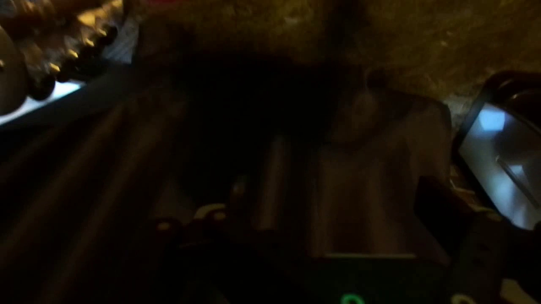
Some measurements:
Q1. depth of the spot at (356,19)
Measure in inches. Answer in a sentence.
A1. The depth of the spot at (356,19) is 25.1 in.

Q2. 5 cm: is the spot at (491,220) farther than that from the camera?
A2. Yes.

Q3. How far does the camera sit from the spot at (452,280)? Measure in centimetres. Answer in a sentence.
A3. From where the picture was taken, the spot at (452,280) is about 7.6 cm away.

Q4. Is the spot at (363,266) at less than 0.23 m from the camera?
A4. Yes.

